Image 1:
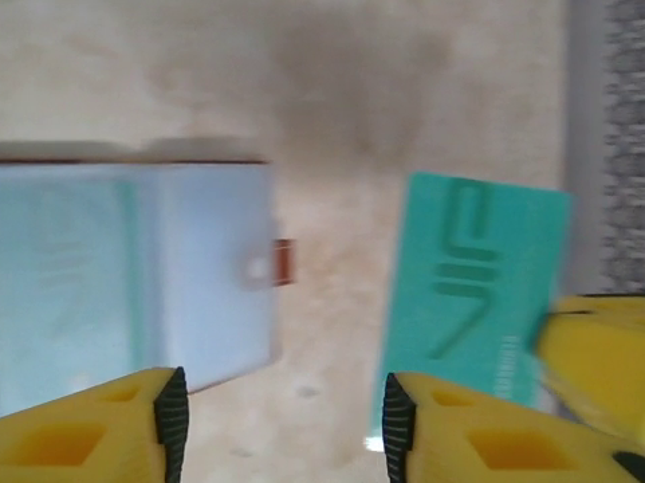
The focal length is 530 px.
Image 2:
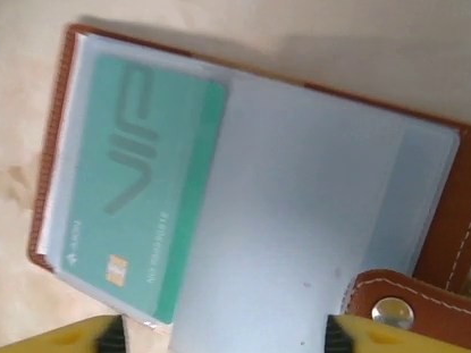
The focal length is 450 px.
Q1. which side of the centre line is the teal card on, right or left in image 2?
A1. left

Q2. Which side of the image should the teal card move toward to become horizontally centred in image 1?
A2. left

